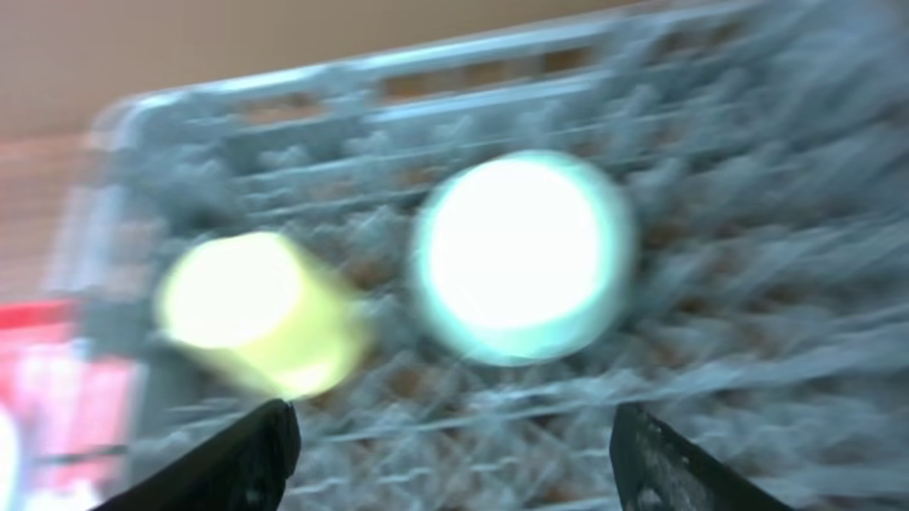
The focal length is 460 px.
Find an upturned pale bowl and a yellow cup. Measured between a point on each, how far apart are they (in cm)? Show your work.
Upturned pale bowl: at (524, 256), depth ≈ 22.9 cm
Yellow cup: at (263, 312), depth ≈ 20.8 cm
Gap across the image ≈ 12.4 cm
Depth gap = 22.9 - 20.8 = 2.1 cm
Total distance = sqrt(gap across the image^2 + depth gap^2) = sqrt(12.4^2 + 2.1^2) = 12.6 cm
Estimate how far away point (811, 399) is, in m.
0.26
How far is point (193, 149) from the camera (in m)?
0.33
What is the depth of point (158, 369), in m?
0.28
